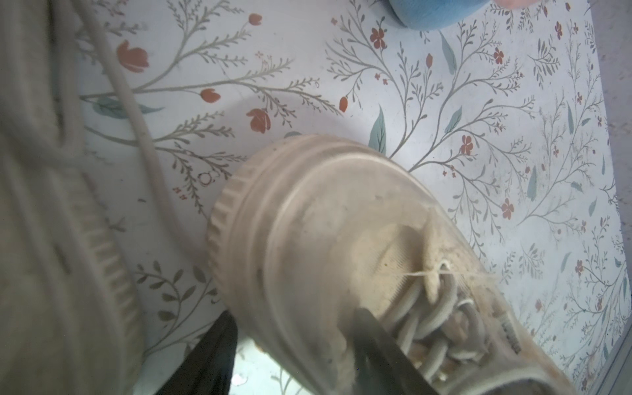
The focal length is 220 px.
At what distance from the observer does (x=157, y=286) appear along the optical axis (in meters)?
0.085

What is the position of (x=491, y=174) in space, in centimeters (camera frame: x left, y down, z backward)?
(-15.1, -1.5, -17.4)

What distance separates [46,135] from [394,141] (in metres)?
0.156

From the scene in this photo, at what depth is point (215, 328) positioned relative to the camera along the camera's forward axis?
82 millimetres

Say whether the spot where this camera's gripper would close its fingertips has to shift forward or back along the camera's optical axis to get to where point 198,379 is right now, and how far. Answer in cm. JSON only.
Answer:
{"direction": "back", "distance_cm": 3.4}

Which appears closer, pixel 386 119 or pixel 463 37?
pixel 386 119

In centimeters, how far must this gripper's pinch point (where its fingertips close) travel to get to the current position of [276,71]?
10.8

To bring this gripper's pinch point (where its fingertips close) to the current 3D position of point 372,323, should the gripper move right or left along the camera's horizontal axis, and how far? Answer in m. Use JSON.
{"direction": "right", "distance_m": 0.026}

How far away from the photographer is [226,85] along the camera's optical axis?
0.098 metres

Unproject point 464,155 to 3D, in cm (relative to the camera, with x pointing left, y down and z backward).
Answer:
(-12.1, -2.7, -16.2)

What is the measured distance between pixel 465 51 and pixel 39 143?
0.791 feet

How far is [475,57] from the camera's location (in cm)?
16.7

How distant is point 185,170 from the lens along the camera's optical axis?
3.57 inches

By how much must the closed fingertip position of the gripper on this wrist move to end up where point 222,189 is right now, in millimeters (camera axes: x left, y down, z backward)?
(34, -53, -1)

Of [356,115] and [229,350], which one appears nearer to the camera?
[229,350]

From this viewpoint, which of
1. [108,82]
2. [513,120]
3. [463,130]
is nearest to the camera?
[108,82]

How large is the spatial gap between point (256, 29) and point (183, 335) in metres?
0.128

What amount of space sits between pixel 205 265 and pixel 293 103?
0.081 metres

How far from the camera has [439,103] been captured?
151 mm

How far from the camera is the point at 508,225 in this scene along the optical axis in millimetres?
182

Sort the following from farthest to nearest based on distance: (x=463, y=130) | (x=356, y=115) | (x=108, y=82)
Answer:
1. (x=463, y=130)
2. (x=356, y=115)
3. (x=108, y=82)

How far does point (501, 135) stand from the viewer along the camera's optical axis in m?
0.180

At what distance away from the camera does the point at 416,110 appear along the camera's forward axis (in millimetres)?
143

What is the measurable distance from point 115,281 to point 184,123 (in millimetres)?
61

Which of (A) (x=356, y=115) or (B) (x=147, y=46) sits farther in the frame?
(A) (x=356, y=115)

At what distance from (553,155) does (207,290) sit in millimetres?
315

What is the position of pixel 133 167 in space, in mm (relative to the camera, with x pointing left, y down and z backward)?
(63, -10, -84)
